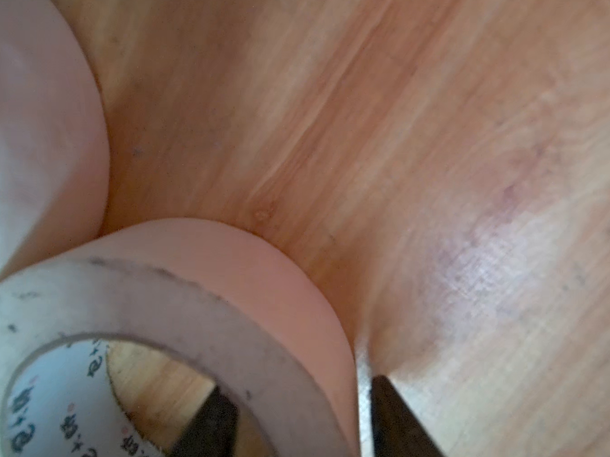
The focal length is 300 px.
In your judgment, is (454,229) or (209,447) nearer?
(209,447)

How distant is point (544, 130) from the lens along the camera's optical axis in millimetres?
83

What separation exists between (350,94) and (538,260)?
0.071 metres

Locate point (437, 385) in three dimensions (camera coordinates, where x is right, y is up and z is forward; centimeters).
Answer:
(4.4, -4.9, 10.2)

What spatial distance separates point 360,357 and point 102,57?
0.123 meters

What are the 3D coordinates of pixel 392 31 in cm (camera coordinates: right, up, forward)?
(2.4, 5.0, 8.2)

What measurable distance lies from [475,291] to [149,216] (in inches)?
4.24

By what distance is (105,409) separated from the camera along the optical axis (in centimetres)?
11.3

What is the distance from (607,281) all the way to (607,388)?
0.109ft

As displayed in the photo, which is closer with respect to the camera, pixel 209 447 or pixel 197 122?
pixel 209 447

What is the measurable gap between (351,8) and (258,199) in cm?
5.7

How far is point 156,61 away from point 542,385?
0.504 feet

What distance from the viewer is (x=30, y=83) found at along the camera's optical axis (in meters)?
0.074

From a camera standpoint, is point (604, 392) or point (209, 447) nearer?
point (209, 447)

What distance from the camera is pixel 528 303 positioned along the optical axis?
93 millimetres

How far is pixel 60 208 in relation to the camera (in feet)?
0.275

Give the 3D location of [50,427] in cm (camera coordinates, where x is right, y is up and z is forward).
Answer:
(-7.6, -5.6, 9.1)

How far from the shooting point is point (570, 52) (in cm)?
7.8

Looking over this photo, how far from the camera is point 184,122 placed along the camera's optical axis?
0.094 meters

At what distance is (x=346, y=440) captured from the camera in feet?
0.206

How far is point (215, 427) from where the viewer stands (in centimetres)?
7.5
